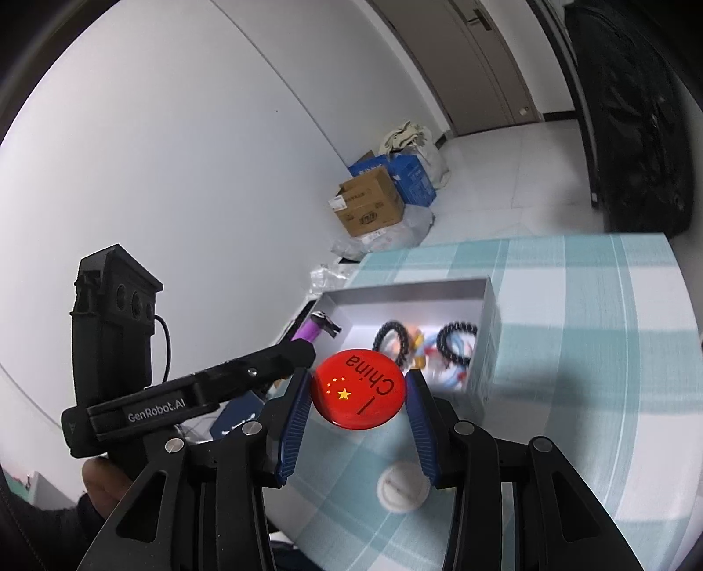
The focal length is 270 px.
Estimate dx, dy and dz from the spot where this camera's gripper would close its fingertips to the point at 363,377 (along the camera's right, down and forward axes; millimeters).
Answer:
(1, -5, -14)

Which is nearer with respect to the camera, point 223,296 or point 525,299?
point 525,299

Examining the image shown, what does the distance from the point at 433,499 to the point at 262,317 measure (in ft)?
3.304

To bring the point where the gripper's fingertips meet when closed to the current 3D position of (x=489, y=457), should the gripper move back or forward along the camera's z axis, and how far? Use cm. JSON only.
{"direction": "back", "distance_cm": 6.9}

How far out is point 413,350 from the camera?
0.251m

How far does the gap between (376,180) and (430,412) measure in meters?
1.081

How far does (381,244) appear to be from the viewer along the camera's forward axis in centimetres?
109.2

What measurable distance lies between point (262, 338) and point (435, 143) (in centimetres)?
208.7

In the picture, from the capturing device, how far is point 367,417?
0.102 meters

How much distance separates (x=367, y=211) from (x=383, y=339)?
3.124 ft

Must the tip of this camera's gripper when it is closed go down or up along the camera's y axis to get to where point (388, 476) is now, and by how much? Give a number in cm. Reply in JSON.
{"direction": "down", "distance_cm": 9.8}

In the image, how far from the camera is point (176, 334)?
2.626 feet

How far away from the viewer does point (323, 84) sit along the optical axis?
1120 millimetres

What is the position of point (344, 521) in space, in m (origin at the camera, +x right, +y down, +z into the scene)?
(-0.012, 0.174, 0.166)

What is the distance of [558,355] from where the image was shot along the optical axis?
0.170 meters

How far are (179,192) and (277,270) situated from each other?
0.522 meters

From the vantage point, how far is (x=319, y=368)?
120mm

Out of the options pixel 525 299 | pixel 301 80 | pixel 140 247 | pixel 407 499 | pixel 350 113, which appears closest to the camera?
pixel 407 499

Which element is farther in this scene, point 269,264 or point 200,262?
point 269,264

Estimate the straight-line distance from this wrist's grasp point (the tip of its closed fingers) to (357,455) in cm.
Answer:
12.3

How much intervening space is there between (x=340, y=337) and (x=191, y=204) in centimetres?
84.9

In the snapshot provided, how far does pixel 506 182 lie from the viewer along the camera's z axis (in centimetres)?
115.0

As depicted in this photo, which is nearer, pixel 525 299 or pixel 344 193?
pixel 525 299

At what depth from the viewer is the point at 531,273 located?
238 millimetres

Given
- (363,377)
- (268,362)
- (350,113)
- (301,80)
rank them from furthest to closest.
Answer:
(350,113) → (301,80) → (268,362) → (363,377)

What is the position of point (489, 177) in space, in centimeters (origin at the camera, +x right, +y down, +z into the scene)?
(73.1, -71.7, 127.3)

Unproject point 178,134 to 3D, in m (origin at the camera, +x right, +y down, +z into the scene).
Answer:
(-0.672, -0.631, 0.685)
